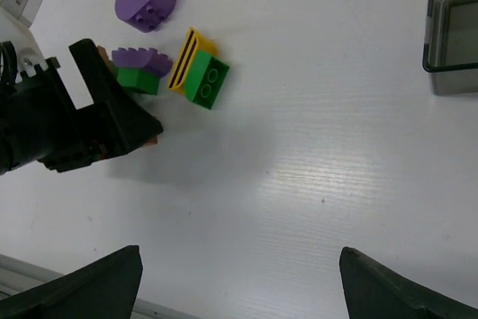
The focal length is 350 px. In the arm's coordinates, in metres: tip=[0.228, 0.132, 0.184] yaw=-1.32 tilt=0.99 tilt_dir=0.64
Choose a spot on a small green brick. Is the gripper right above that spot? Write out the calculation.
Small green brick: at (208, 72)
Spot straight below the gripper: (346, 236)
Offset right in the picture ≈ -0.122 m
Offset up in the picture ≈ 0.153 m
Picture right, in the arm's axes = (cos(yaw), sin(yaw)) = (cos(-1.32), sin(-1.32)) = (0.248, -0.969)
Picture up, in the arm's axes = (-sin(yaw), cos(yaw)) = (0.969, 0.248)
Move = offset right · picture right + offset up · picture up = -0.122 · (0.248, -0.969) + 0.153 · (0.969, 0.248) = (0.118, 0.156) m
New position = tip + move = (0.228, 0.132) + (0.118, 0.156) = (0.346, 0.288) m
Distance to move = √(0.118² + 0.156²) = 0.196 m
Lined up (within 0.02 m)? 0.196 ≥ 0.02, so no
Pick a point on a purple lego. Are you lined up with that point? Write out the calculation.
Purple lego: at (143, 14)
Spot straight below the gripper: (346, 236)
Offset right in the picture ≈ -0.207 m
Offset up in the picture ≈ 0.232 m
Picture right, in the arm's axes = (cos(yaw), sin(yaw)) = (cos(-1.32), sin(-1.32)) = (0.248, -0.969)
Picture up, in the arm's axes = (-sin(yaw), cos(yaw)) = (0.969, 0.248)
Move = offset right · picture right + offset up · picture up = -0.207 · (0.248, -0.969) + 0.232 · (0.969, 0.248) = (0.173, 0.258) m
New position = tip + move = (0.228, 0.132) + (0.173, 0.258) = (0.401, 0.390) m
Distance to move = √(0.173² + 0.258²) = 0.311 m
Lined up (within 0.02 m)? 0.311 ≥ 0.02, so no
